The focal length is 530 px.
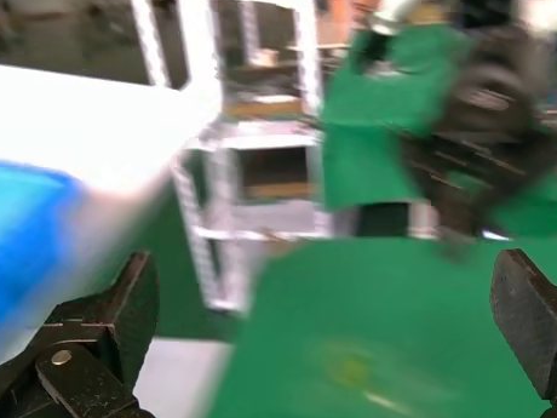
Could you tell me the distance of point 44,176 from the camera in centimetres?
33.0

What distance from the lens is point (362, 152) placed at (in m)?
1.372

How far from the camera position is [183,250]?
2378mm

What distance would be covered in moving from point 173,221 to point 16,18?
408.0 centimetres

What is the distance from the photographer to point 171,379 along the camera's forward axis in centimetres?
75.5

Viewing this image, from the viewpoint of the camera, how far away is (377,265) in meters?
0.774

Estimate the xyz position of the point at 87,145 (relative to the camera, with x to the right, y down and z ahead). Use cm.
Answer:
(-19.2, -6.3, 53.6)

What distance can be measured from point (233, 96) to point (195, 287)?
800 mm

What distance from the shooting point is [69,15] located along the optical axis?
5403mm

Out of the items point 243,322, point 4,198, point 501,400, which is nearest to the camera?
point 4,198

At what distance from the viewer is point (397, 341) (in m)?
0.637

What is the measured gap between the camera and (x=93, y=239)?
0.390 m

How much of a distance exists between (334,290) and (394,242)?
0.149m

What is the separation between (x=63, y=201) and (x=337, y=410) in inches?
14.89

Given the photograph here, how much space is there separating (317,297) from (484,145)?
42.3 centimetres

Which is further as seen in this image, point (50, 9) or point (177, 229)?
point (50, 9)

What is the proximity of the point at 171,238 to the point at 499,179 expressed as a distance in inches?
87.95

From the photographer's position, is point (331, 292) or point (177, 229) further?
point (177, 229)

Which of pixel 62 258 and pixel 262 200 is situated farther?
pixel 262 200

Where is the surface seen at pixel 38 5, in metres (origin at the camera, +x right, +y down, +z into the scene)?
(-2.400, -2.028, 5.359)

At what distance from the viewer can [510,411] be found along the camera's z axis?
53.7cm

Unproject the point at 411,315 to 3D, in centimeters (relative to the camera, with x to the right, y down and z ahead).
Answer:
(17.2, 13.9, 67.5)

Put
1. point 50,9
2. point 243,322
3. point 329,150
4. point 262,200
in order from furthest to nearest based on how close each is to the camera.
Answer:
point 50,9, point 262,200, point 329,150, point 243,322
